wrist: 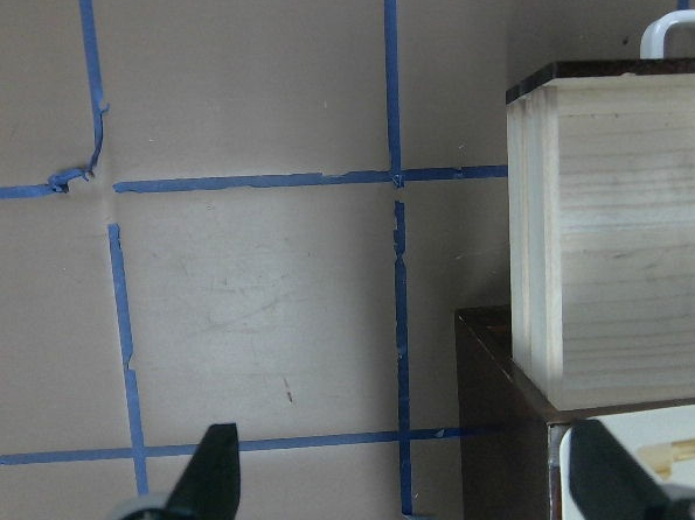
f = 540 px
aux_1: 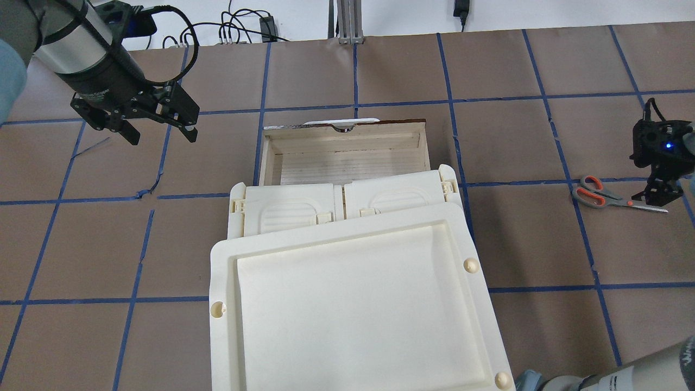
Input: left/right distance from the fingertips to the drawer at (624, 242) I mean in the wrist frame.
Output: 16.1 cm right.
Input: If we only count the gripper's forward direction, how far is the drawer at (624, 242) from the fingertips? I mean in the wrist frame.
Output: About 20.3 cm.
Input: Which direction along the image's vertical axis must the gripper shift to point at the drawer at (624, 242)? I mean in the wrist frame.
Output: Up.
